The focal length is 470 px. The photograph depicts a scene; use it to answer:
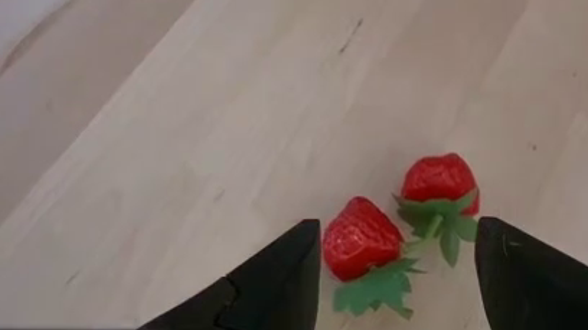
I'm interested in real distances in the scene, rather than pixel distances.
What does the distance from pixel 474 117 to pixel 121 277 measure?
6.58 inches

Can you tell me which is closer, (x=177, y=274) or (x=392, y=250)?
(x=392, y=250)

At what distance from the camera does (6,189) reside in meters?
0.204

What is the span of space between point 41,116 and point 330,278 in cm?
14.2

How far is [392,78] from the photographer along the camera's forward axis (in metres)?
0.216

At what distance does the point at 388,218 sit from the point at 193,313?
0.143 meters

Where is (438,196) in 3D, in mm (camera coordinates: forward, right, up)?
(175, 56, -12)

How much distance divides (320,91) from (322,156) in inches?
1.23

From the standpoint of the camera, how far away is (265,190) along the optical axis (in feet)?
0.664

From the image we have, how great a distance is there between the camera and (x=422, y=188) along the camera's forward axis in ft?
0.583

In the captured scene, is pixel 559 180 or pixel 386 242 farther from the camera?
pixel 559 180

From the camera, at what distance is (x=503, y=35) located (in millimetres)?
222

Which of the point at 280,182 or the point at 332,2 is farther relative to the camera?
the point at 332,2

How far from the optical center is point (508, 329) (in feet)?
0.246

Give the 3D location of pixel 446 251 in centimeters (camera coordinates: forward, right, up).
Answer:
(17.9, 6.0, -3.4)

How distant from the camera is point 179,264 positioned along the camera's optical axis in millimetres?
194

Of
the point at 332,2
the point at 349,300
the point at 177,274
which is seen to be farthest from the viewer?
the point at 332,2

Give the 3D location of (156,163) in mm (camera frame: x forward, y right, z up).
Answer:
(206, -58, 1)

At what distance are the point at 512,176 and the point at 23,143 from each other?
0.213m

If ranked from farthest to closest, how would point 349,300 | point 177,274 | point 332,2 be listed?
point 332,2, point 177,274, point 349,300

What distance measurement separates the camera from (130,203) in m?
0.201

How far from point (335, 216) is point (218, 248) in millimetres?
50

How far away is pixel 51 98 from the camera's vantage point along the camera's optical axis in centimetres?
21.5
